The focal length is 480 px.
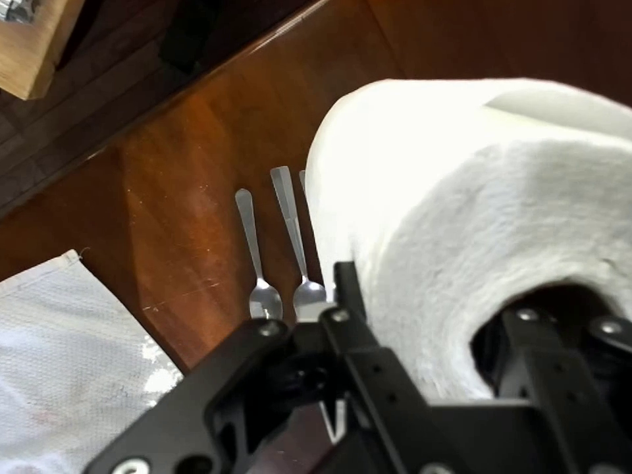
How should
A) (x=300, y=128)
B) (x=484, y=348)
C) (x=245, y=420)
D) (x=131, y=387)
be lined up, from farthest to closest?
(x=131, y=387) → (x=300, y=128) → (x=484, y=348) → (x=245, y=420)

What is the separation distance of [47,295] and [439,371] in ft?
1.295

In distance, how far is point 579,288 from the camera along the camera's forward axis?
135 mm

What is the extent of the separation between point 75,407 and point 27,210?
0.196 metres

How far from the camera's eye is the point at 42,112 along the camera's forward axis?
3.544ft

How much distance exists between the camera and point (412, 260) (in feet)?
0.421

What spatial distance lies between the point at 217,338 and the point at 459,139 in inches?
14.61

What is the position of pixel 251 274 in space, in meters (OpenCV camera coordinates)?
(-0.057, 0.033, 0.432)

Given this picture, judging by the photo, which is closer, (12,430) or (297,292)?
(297,292)

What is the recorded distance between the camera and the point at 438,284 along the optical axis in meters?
0.131

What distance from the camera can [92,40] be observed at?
1.021 m

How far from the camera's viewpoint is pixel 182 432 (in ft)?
0.281

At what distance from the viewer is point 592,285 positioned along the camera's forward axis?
0.130m

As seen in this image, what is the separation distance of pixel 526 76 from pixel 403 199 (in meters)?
0.319

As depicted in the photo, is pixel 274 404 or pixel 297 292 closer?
pixel 274 404

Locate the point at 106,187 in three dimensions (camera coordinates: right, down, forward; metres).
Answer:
(-0.173, -0.041, 0.402)

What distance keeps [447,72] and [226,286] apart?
0.850 feet

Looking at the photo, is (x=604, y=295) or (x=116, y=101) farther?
(x=116, y=101)

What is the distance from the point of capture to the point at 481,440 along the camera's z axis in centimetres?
8.5

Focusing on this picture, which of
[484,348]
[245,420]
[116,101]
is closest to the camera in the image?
[245,420]

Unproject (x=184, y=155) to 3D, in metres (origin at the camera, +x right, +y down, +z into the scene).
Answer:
(-0.108, -0.066, 0.395)

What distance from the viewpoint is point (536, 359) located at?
100 millimetres

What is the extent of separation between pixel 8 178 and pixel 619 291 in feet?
4.254
